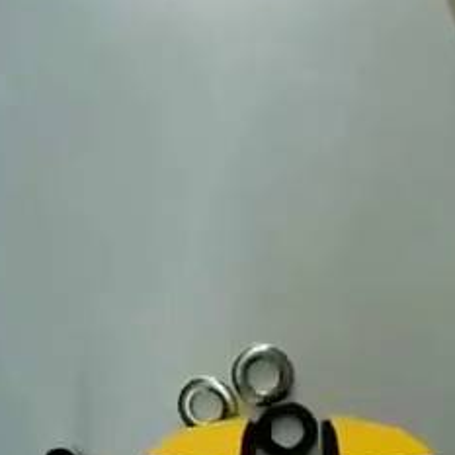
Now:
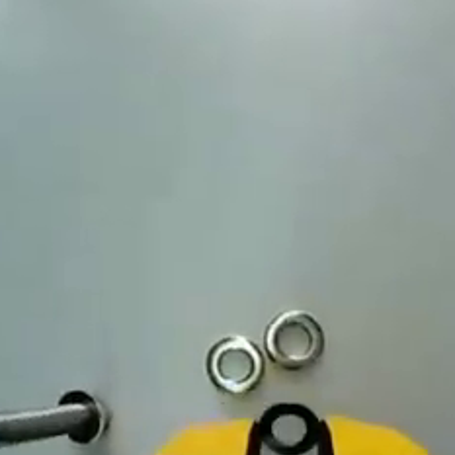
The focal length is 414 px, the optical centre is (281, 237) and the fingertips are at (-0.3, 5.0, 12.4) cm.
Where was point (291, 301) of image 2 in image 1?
[260, 334]
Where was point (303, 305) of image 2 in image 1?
[271, 337]
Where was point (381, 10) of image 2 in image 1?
out of view
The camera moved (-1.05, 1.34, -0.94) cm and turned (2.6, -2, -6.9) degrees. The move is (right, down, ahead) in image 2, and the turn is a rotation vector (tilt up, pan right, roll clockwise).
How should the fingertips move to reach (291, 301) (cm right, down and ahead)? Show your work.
Same point in image 1: (260, 334)
Lens distortion: small
With the camera's turn undone = (260, 334) rotated by (-2.6, 2, 6.9) degrees = (262, 351)
Parallax in y = 351 − 301 = 50 px
Pixels from centre = 351 − 237 = 114 px
Depth = (focal length × move down − pixels from centre × move ahead) / parallax = (414 × 1.34 − 114 × (-0.94)) / 50 = (554.76 − (-107.16)) / 50 = 661.92 / 50 = 13.2 cm
Right of the camera = (x − centre x) × depth / focal length = (291 − 281) × 13.2 / 414 = 0.3 cm
Down from the camera = (y − centre y) × depth / focal length = (301 − 237) × 13.2 / 414 = 2.0 cm
Offset = (right, down, depth) − fingertips = (0.3, 2.0, 13.2) − (-0.3, 5.0, 12.4) = (0.6, -3.0, 0.8) cm
If I closed now, would that point be between the fingertips? no
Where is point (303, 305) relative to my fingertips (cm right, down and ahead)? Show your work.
Same point in image 1: (271, 337)
Lens distortion: small
With the camera's turn undone = (271, 337) rotated by (-2.6, 2, 6.9) degrees = (272, 356)
Parallax in y = 356 − 305 = 51 px
Pixels from centre = 356 − 237 = 119 px
Depth = (focal length × move down − pixels from centre × move ahead) / parallax = (414 × 1.34 − 119 × (-0.94)) / 51 = (554.76 − (-111.86)) / 51 = 666.62 / 51 = 13.1 cm
Right of the camera = (x − centre x) × depth / focal length = (303 − 281) × 13.1 / 414 = 0.7 cm
Down from the camera = (y − centre y) × depth / focal length = (305 − 237) × 13.1 / 414 = 2.2 cm
Offset = (right, down, depth) − fingertips = (0.7, 2.2, 13.1) − (-0.3, 5.0, 12.4) = (1.0, -2.8, 0.7) cm
If I closed now, would that point be between the fingertips? no
